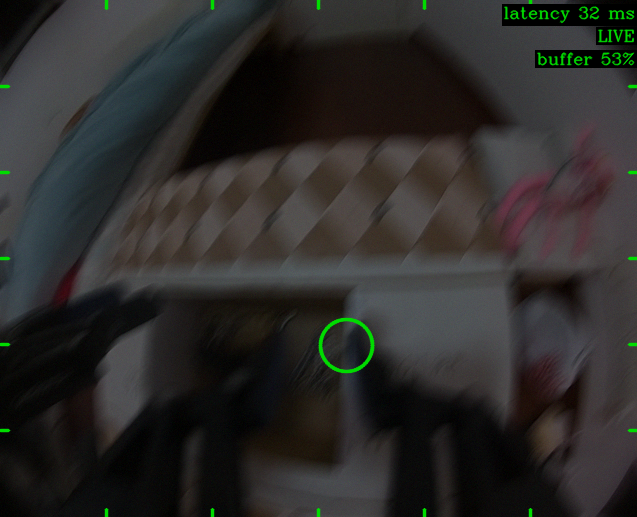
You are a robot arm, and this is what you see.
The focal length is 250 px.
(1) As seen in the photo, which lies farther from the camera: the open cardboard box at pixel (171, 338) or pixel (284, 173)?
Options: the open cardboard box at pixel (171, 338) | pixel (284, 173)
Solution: pixel (284, 173)
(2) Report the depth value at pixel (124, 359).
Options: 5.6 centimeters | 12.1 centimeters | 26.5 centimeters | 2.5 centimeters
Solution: 26.5 centimeters
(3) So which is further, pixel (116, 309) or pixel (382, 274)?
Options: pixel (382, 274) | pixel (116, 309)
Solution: pixel (382, 274)
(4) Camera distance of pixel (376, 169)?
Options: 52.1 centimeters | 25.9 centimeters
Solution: 25.9 centimeters
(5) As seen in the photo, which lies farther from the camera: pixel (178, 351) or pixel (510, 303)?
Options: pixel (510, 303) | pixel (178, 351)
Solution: pixel (178, 351)
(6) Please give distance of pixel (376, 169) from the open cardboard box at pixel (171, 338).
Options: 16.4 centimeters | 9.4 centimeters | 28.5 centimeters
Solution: 28.5 centimeters
